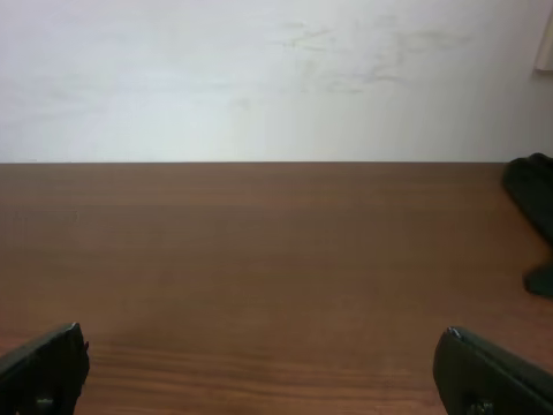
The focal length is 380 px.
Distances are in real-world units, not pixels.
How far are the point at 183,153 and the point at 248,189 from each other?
0.16 m

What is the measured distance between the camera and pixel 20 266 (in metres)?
0.40

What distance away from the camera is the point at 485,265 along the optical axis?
1.271 ft

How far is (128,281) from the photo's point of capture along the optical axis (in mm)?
372

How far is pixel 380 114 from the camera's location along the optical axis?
0.58 m

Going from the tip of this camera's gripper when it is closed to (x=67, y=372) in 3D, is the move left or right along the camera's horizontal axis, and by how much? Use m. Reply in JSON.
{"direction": "left", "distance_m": 0.044}

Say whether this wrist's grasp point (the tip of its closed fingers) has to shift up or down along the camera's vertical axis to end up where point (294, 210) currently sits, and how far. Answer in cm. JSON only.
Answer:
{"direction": "up", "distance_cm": 3.1}

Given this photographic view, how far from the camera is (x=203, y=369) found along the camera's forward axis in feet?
0.93

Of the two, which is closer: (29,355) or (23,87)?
(29,355)

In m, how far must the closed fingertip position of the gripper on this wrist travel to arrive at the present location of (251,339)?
0.23

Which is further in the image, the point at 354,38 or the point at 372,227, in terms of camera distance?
the point at 354,38

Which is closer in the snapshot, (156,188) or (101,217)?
(101,217)

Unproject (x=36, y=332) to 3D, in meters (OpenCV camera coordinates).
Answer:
(-0.210, 0.109, 0.315)

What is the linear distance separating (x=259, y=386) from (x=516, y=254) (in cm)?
30.6

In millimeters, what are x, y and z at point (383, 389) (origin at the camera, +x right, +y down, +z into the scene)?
(76, 129, 269)

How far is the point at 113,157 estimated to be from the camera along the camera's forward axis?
63.6 centimetres

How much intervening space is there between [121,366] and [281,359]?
4.92 inches

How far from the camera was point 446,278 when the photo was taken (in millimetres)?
371

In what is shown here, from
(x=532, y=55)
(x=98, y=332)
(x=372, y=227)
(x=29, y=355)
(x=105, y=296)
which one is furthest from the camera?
(x=532, y=55)

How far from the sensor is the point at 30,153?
638 mm

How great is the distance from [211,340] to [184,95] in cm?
40.4

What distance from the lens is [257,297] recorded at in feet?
1.15

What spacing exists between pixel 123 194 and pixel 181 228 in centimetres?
14.0

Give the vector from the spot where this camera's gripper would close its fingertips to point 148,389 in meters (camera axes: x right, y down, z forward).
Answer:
(-0.090, 0.098, 0.174)

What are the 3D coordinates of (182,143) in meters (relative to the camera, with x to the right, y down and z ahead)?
(-0.157, -0.107, 0.619)

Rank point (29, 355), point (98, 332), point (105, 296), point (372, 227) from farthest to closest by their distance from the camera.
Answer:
point (372, 227)
point (105, 296)
point (98, 332)
point (29, 355)

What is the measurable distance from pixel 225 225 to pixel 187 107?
236 millimetres
